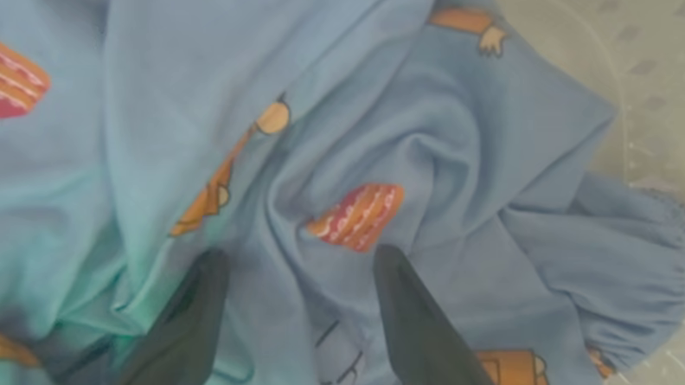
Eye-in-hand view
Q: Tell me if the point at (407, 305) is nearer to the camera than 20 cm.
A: Yes
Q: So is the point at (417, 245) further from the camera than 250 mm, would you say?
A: No
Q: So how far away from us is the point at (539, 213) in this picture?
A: The point at (539, 213) sits about 13.3 cm away.
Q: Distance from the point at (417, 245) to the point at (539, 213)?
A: The distance is about 4.1 cm.
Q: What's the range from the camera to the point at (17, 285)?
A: Close to 9.1 cm.
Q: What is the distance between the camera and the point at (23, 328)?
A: Maybe 9.2 cm.
